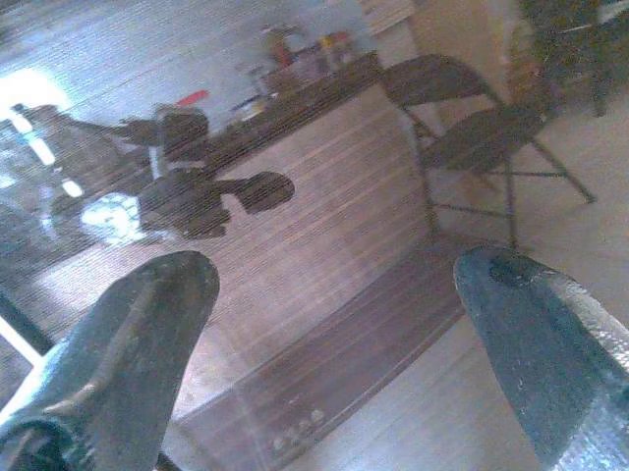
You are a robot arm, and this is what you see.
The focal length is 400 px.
range to the spot at 475,281 (mm) = 93
distance from camera to the spot at 143,372 (mm) = 65
the spot at 593,425 z-depth (mm) = 61
estimated depth of the spot at 568,354 (mm) = 63
measured depth of the spot at 605,337 (mm) = 62
the spot at 528,408 depth from viewpoint (mm) = 73
depth reading for the spot at 568,308 (mm) = 65
